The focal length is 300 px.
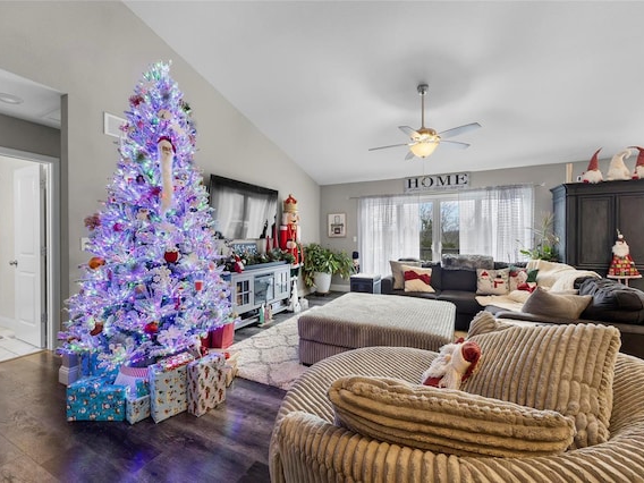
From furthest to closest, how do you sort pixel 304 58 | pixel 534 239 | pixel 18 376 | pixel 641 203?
1. pixel 534 239
2. pixel 641 203
3. pixel 304 58
4. pixel 18 376

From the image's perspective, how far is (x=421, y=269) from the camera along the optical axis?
14.5 feet

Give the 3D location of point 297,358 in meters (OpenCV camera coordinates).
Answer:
(-0.24, 1.16, 2.93)

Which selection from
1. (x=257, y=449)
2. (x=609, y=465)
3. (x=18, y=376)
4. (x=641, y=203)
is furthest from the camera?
(x=641, y=203)

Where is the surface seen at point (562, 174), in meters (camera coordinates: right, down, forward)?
(4.03, -1.13, 4.95)

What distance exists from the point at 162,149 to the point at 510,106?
13.0 feet

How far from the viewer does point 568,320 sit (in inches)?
90.3

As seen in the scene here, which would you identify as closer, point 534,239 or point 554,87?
point 554,87

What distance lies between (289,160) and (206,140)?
2.03 metres

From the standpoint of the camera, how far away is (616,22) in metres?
2.55

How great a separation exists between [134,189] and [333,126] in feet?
10.2

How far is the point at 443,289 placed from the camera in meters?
4.40

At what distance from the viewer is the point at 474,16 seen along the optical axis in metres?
2.59

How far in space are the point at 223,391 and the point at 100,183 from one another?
224cm

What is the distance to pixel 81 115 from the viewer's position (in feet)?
8.76

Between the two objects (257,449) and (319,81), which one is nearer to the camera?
(257,449)

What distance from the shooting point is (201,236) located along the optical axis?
2.48 m

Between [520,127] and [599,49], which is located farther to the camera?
[520,127]

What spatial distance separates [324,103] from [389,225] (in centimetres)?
305

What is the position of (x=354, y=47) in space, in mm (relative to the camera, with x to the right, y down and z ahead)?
(333, -1996, 3054)

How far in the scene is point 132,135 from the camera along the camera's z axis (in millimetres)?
2278

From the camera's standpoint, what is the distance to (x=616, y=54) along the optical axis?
9.35ft

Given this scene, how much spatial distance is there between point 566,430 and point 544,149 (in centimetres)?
532
